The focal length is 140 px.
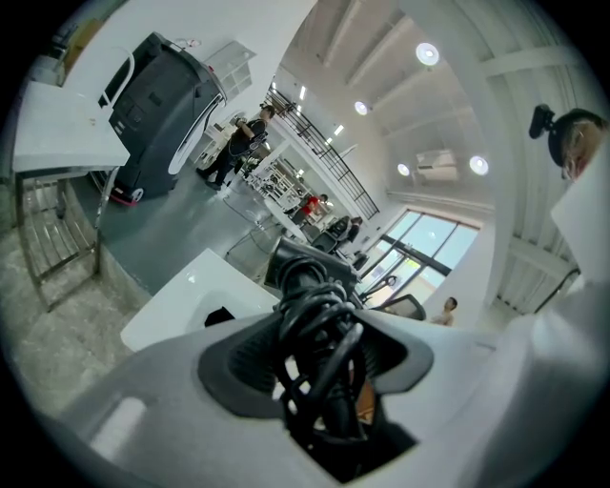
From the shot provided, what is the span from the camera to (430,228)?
450.4 centimetres

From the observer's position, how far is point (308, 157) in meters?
5.259

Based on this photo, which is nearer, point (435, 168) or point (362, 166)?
point (435, 168)

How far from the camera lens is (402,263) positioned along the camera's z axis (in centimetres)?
463.3

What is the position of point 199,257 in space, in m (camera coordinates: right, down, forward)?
(-0.377, 0.053, 0.414)

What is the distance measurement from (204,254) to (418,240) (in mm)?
6004

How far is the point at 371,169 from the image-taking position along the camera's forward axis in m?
5.922

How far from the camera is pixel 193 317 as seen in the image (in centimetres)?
27.5

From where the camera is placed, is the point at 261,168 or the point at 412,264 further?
the point at 261,168

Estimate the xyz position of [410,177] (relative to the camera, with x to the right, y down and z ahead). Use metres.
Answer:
(4.589, -3.001, 5.618)

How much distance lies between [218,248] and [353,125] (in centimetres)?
681.8

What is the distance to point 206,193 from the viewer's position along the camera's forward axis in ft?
5.992

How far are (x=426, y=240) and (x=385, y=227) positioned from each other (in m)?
1.982

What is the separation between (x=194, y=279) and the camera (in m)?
0.346

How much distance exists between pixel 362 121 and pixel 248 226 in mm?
6390

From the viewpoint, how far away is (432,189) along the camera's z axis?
4.497 m

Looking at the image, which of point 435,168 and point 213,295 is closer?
point 213,295
